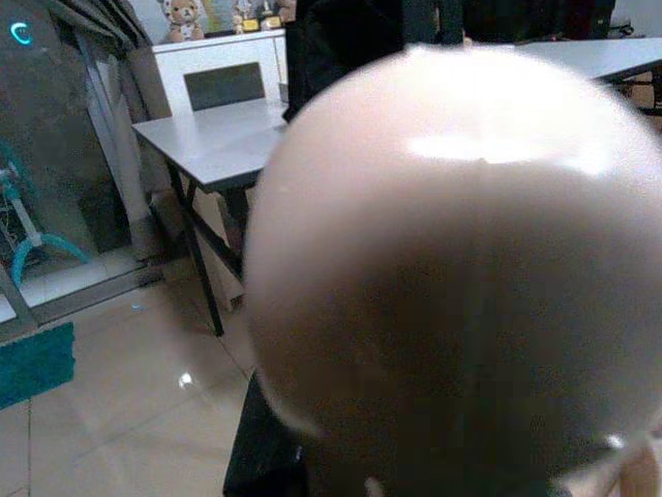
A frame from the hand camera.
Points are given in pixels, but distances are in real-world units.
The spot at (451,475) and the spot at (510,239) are 4.9 centimetres apart.
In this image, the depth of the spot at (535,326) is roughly 6.6 centimetres.
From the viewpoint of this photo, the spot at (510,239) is 6.5 centimetres away.
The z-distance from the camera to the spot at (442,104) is 7.0 centimetres.
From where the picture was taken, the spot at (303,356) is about 8.4 centimetres away.
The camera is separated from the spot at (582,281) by 6.5 centimetres.
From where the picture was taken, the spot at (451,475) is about 8.1 centimetres away.
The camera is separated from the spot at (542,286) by 6.5 centimetres.
